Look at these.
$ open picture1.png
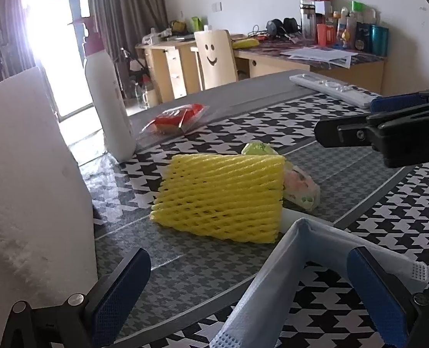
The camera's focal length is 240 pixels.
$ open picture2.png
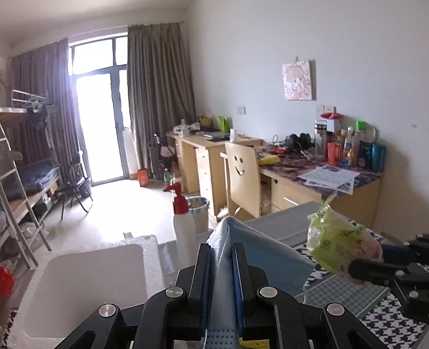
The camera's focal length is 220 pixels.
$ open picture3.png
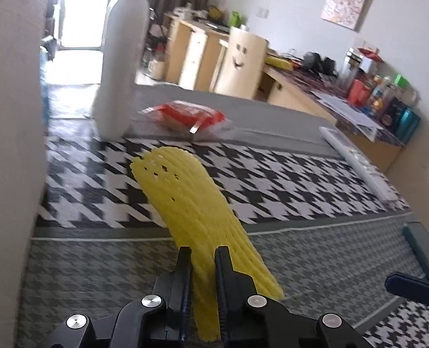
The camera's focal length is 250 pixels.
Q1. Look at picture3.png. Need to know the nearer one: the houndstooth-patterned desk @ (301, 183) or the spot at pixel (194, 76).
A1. Going with the houndstooth-patterned desk @ (301, 183).

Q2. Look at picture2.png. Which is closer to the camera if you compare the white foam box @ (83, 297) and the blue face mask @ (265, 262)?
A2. Going with the blue face mask.

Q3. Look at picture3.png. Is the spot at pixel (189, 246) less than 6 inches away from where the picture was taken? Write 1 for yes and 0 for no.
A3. 1

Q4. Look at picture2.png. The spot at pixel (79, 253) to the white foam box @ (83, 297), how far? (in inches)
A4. Straight line: 3 inches.

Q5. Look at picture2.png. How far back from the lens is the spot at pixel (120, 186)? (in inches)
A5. I'd estimate 135 inches.

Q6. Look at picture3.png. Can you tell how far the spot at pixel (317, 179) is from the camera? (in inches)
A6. Maybe 12 inches.

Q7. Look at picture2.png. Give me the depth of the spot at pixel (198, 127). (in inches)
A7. Roughly 118 inches.

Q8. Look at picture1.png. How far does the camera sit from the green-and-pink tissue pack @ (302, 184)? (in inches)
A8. It's roughly 7 inches from the lens.

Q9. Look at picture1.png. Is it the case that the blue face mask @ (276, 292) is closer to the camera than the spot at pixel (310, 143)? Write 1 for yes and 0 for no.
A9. 1

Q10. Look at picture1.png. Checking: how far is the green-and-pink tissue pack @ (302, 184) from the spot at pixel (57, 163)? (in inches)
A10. Around 8 inches, point to point.

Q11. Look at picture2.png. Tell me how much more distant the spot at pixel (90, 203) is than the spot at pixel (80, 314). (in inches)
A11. It's 101 inches farther away.

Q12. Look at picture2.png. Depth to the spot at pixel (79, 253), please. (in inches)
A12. Its depth is about 9 inches.

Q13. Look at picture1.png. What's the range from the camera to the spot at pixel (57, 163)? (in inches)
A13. Somewhere near 7 inches.

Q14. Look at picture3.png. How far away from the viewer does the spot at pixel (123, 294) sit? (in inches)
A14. 5 inches.

